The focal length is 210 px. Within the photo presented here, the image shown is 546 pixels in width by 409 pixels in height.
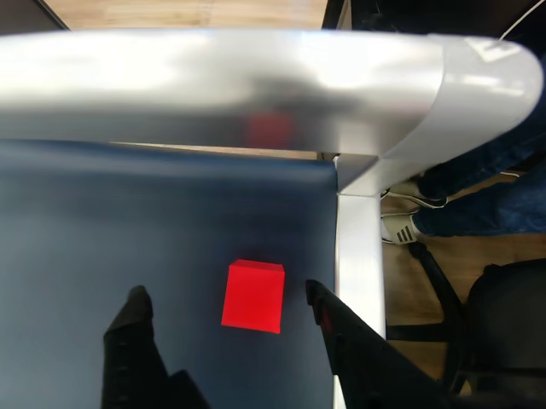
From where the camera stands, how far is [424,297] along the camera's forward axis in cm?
68.2

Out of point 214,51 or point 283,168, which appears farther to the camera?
point 283,168

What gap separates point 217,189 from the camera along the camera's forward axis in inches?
6.04

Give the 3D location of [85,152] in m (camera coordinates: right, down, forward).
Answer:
(-0.137, -0.039, 0.157)

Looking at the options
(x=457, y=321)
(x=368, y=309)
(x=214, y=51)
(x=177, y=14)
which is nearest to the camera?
(x=214, y=51)

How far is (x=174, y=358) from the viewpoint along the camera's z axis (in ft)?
0.485

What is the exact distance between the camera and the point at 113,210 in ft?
0.508

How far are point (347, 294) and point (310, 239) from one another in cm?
4.6

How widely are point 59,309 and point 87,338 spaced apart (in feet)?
0.099

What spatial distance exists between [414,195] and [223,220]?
29.47 inches

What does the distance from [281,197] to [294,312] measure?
0.081 meters

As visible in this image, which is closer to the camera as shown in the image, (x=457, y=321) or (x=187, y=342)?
(x=187, y=342)

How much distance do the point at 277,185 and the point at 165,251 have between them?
0.095 metres

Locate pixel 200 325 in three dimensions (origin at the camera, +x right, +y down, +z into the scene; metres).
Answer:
(-0.047, 0.086, 0.149)

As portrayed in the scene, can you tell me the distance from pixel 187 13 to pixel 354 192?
1066mm

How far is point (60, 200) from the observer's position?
0.513ft

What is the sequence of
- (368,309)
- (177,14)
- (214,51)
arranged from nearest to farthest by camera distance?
(214,51)
(368,309)
(177,14)

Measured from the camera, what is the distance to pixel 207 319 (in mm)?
149

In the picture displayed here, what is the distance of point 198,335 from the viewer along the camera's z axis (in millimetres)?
148

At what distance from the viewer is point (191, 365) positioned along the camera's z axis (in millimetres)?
147

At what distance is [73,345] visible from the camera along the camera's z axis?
0.500 feet

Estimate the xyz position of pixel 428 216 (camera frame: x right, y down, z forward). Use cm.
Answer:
(48.7, 3.7, 63.2)
